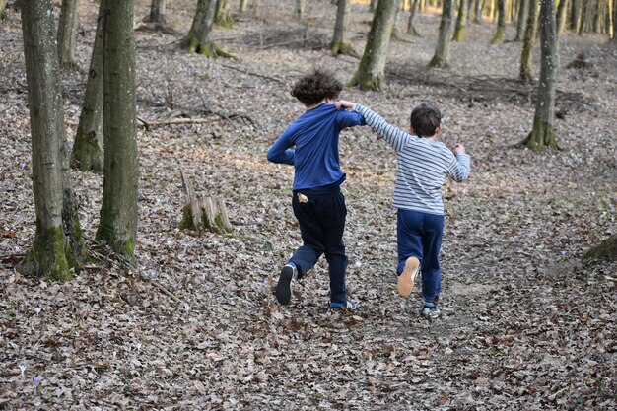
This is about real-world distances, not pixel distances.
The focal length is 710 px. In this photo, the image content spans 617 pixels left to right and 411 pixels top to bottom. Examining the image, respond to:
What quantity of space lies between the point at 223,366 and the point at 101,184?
18.6 ft

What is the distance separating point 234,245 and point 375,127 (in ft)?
10.2

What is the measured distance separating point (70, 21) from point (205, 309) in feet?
39.1

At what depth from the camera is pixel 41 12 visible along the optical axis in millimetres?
6164

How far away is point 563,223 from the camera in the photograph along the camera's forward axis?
35.8 feet

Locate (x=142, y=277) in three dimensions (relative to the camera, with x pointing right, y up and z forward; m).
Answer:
(-1.69, -0.73, 7.27)

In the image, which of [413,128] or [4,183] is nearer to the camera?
[413,128]

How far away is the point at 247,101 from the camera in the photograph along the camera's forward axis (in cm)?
1884

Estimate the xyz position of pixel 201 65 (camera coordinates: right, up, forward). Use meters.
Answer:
(-3.31, 4.33, 22.08)

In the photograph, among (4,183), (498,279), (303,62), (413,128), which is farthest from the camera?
(303,62)

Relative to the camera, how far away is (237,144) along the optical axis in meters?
15.1

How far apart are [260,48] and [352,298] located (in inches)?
842

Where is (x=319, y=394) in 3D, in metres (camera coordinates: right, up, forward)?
(0.09, -1.51, 5.68)

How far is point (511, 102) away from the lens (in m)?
23.0

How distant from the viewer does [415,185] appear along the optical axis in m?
7.00

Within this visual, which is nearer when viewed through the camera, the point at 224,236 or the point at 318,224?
the point at 318,224

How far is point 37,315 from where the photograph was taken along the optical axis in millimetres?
6090

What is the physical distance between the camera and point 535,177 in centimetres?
1520

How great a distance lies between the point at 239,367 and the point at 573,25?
155ft

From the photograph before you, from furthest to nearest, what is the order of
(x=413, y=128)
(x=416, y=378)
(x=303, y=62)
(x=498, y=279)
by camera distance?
(x=303, y=62)
(x=498, y=279)
(x=413, y=128)
(x=416, y=378)

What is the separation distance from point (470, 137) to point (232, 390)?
44.9 feet

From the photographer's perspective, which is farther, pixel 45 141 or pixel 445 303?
pixel 445 303

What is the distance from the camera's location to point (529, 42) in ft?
85.1
